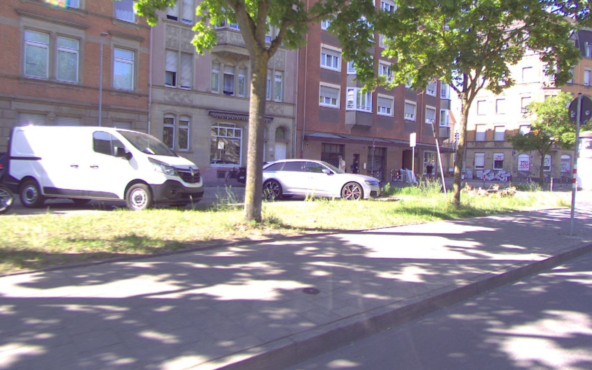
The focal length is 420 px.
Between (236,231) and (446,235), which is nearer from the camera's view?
(236,231)

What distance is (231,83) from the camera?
26.7 metres

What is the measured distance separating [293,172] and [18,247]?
10257 mm

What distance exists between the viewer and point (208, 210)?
963cm

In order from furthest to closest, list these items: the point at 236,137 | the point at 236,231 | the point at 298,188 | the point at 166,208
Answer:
the point at 236,137 → the point at 298,188 → the point at 166,208 → the point at 236,231

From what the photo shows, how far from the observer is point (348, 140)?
30.1 meters

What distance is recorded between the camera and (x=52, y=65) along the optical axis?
64.8 ft

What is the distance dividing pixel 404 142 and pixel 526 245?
27.4 meters

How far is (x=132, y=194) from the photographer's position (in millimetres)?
9614

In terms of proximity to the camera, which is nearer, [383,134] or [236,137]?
[236,137]

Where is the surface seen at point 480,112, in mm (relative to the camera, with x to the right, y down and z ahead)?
(24175, -9085, 54990)

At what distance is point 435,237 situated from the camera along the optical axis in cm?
775

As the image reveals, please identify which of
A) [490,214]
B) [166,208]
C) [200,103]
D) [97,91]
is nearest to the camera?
[166,208]

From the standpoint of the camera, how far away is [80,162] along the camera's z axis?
32.4ft

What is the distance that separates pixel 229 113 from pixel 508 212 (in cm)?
1765

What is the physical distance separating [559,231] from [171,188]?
28.3 feet

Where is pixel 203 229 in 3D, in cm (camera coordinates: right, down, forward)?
(-159, 73, 724)

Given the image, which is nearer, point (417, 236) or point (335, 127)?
point (417, 236)

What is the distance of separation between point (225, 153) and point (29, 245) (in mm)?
25893

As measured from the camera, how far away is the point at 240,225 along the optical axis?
7342 mm

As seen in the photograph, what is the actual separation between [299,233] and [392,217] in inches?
127

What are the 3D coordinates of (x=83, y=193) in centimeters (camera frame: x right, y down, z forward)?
(-501, 19, 990)

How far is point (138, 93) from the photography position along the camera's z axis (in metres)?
22.5
